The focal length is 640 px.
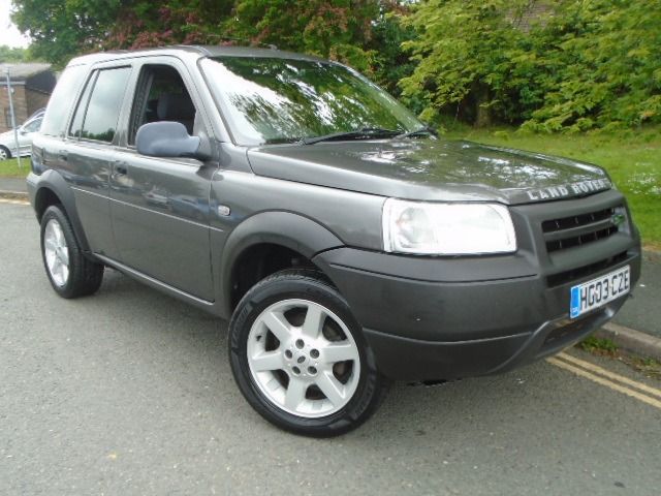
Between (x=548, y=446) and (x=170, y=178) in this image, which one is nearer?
(x=548, y=446)

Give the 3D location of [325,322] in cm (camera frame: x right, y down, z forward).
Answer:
(-2, 35, 298)

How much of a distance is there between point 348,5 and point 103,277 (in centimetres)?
612

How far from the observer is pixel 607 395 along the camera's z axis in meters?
3.58

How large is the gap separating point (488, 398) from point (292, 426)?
1142mm

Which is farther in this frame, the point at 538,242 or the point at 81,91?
the point at 81,91

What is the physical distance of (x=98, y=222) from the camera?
4441mm

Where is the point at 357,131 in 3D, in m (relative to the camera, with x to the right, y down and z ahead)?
(0.16, -0.68, 3.75)

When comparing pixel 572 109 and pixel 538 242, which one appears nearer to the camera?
pixel 538 242

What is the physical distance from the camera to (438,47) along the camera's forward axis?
283 inches

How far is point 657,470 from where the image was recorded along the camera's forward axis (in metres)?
2.81

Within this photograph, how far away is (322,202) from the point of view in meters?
2.85

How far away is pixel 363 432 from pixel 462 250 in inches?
44.1

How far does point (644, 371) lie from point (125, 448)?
3.05 m

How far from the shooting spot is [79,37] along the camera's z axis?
16.1 meters

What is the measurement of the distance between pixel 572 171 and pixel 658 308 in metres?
2.06

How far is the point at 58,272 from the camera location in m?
5.29

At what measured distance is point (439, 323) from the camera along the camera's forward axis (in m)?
2.52

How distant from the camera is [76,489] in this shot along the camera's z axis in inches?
106

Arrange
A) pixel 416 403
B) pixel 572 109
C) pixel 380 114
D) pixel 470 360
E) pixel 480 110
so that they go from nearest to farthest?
1. pixel 470 360
2. pixel 416 403
3. pixel 380 114
4. pixel 572 109
5. pixel 480 110

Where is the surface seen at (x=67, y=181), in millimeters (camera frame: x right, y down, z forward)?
(-1970, -499, 4781)

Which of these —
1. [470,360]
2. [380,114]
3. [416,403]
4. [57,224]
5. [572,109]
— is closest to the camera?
[470,360]

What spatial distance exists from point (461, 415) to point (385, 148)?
1475 mm
